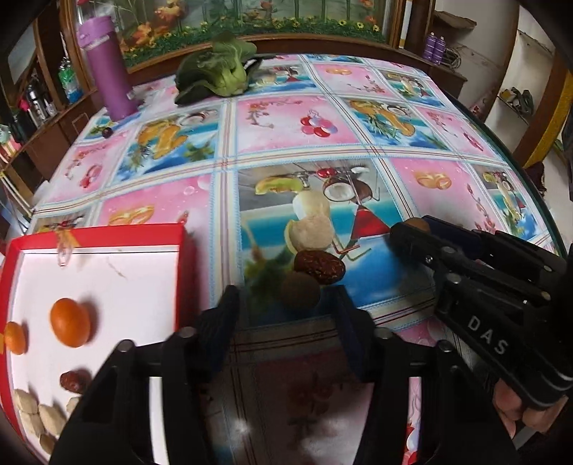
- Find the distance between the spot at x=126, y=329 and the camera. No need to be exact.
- 10 centimetres
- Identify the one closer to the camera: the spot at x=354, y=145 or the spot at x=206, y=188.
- the spot at x=206, y=188
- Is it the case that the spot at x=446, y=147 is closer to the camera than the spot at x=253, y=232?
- no
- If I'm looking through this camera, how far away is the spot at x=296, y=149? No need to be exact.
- 19 centimetres
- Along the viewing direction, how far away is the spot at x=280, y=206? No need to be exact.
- 16 centimetres
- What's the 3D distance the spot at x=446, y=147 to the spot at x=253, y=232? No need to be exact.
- 27 centimetres
